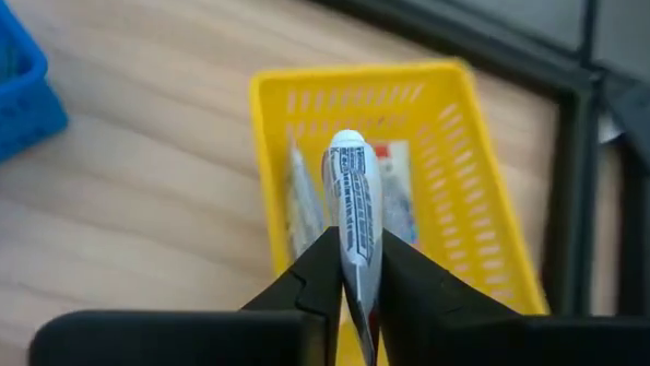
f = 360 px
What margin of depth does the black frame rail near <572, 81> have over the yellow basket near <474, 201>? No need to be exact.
6 centimeters
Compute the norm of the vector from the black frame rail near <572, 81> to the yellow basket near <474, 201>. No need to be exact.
14 centimeters
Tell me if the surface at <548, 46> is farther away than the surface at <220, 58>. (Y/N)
Y
